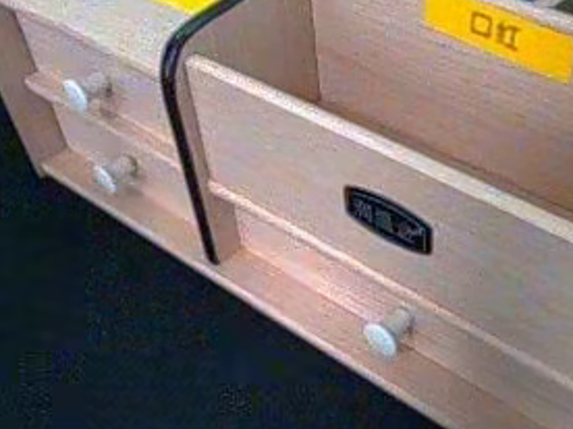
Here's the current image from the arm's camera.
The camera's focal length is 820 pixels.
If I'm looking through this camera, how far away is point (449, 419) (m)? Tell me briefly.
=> From the viewpoint of this photo, point (449, 419) is 0.243 m away.
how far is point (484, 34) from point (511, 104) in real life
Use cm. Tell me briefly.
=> Taking depth into account, point (511, 104) and point (484, 34) are 2.3 cm apart.
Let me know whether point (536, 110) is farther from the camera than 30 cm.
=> no
